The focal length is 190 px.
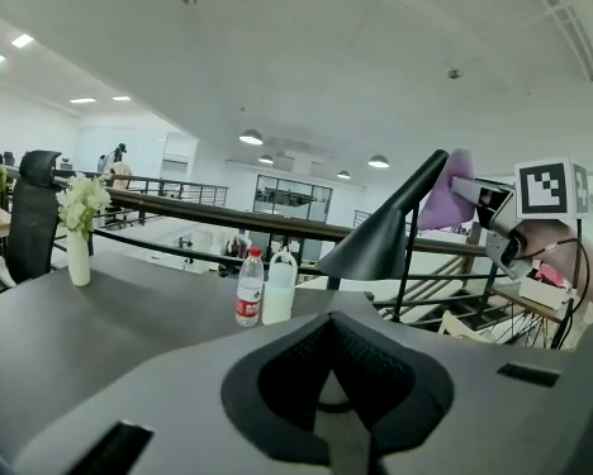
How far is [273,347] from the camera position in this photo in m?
0.077

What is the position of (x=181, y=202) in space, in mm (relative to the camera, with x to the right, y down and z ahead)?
(-515, -146, 803)

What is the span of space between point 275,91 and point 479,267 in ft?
17.038

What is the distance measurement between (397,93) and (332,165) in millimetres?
3639

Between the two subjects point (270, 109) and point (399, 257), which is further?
point (270, 109)

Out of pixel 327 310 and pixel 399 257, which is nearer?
pixel 399 257

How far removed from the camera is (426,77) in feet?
6.122

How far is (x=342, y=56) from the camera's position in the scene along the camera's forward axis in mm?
2019

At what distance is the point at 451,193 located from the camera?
24.4 cm

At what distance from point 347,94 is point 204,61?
8.409 ft

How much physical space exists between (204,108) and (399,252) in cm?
470.8

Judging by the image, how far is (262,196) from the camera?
21.448 feet

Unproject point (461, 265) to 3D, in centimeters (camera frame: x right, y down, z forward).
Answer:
(269.0, 54.4, 243.4)

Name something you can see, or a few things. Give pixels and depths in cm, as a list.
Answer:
- lamp (376, 246): 27.6 cm

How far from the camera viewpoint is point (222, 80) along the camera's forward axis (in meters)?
2.831

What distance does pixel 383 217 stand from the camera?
0.288 metres

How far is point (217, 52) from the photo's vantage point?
2.160 meters

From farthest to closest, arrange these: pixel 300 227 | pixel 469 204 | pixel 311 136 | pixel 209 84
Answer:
pixel 311 136
pixel 209 84
pixel 300 227
pixel 469 204
